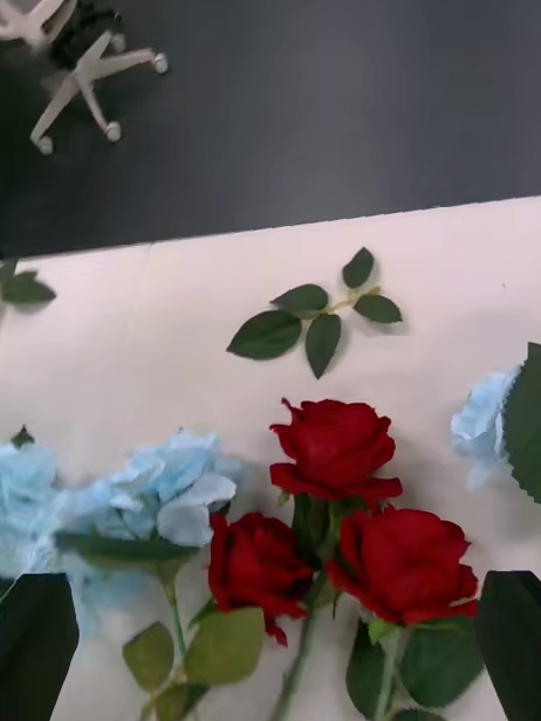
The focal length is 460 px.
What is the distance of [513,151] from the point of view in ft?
4.282

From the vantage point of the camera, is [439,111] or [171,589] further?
[439,111]

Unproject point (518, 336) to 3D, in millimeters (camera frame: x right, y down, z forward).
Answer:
(190, -18, 352)

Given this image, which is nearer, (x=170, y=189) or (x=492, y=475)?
(x=492, y=475)

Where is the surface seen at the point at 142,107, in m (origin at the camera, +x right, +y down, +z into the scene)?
(-0.564, -1.117, 2.000)

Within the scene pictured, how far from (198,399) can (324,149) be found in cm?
136.4

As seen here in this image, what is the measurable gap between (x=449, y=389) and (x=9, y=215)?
7.261 feet

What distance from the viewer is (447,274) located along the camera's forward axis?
392 mm

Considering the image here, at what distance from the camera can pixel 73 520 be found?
0.288m

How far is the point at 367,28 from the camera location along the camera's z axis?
67.14 inches

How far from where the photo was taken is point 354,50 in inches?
66.30

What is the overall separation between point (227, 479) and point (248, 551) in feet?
0.163

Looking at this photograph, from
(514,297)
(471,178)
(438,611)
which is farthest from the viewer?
(471,178)

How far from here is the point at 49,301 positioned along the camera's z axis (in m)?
0.559

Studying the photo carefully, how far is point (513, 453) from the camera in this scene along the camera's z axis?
0.252 m

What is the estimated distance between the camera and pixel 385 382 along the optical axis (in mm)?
374

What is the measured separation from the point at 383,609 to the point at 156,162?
188.5 centimetres

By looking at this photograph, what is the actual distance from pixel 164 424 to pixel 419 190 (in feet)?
3.975

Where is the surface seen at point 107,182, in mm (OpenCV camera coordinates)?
(-671, -734, 1871)

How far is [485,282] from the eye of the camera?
0.378m

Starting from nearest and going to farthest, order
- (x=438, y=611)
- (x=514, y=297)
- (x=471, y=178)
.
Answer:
1. (x=438, y=611)
2. (x=514, y=297)
3. (x=471, y=178)

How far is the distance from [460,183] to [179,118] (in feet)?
3.864
